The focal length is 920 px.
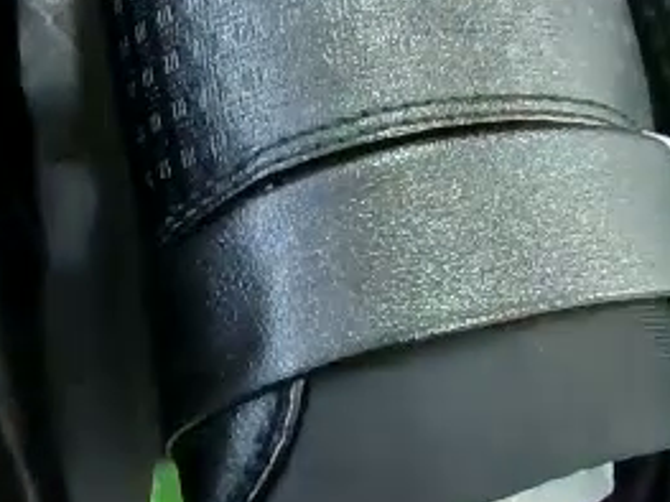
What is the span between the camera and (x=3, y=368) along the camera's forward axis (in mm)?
113

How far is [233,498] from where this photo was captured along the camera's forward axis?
3.95 inches

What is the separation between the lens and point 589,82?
0.110 meters

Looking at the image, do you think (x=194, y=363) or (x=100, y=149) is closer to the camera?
(x=194, y=363)

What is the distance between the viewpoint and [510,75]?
105 mm

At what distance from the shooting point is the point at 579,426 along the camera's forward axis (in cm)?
9.6

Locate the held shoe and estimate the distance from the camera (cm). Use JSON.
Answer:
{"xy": [383, 100], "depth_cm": 10.2}

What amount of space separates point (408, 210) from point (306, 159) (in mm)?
13

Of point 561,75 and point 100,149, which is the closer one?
point 561,75

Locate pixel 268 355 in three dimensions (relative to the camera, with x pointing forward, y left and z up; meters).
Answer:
(0.099, 0.007, -0.011)

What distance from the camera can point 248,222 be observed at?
0.104m

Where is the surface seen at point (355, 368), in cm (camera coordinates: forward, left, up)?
(9.7, -0.2, -1.2)

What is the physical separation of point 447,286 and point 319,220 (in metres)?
0.016

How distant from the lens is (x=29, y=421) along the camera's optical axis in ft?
0.383

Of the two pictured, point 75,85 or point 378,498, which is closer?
point 378,498

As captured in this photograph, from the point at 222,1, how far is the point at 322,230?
1.26 inches

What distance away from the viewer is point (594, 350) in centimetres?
9.9

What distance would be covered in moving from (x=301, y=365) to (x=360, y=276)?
1.1 centimetres
